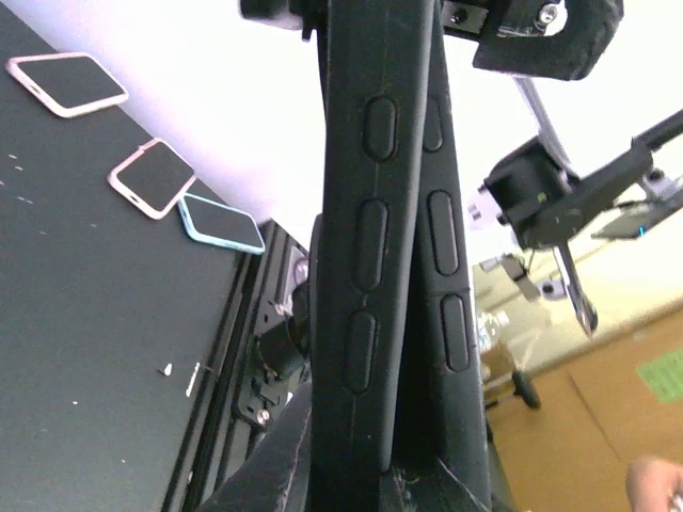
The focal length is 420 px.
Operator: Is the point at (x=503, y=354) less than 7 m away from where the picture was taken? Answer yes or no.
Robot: yes
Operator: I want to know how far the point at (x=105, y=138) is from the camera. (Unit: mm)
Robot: It's about 535 mm away.
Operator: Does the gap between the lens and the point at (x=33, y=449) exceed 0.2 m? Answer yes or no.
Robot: yes
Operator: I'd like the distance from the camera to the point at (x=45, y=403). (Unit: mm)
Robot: It's roughly 315 mm from the lens.
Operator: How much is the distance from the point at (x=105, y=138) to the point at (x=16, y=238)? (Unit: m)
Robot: The distance is about 0.217 m.
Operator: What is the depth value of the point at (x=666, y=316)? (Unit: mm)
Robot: Roughly 3162 mm from the viewpoint.
